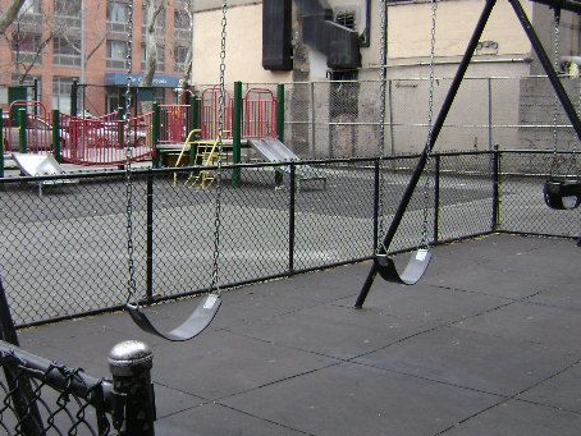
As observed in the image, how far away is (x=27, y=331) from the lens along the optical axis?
255 inches

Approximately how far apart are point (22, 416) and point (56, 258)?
7.74 m

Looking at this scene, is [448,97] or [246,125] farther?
[246,125]

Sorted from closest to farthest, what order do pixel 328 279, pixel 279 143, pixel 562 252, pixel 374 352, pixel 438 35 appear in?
pixel 374 352 → pixel 328 279 → pixel 562 252 → pixel 279 143 → pixel 438 35

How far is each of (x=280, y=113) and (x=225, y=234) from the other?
1011 centimetres

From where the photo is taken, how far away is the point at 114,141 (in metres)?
21.3

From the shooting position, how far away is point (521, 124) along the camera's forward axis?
2268 centimetres

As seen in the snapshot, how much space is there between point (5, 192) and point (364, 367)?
12.8m

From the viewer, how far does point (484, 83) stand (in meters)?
23.6

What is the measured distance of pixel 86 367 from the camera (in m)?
5.57

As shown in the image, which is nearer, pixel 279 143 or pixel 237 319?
pixel 237 319

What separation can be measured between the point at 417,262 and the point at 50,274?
13.2 ft

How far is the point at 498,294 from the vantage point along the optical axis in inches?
316

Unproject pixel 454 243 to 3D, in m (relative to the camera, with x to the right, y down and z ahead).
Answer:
(2.12, 0.33, 11.10)

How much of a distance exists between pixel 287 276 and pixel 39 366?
688 centimetres

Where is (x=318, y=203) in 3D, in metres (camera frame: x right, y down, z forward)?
(0.51, -0.26, 16.01)

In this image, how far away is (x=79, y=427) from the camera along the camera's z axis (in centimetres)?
468

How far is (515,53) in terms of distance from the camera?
23.3 metres

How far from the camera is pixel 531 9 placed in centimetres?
2310

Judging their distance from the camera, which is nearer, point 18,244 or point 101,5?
point 18,244

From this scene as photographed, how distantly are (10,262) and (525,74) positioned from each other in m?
17.3

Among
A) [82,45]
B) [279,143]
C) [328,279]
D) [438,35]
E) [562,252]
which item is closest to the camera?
[328,279]

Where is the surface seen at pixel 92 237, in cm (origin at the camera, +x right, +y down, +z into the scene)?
(-266, 26, 1150)
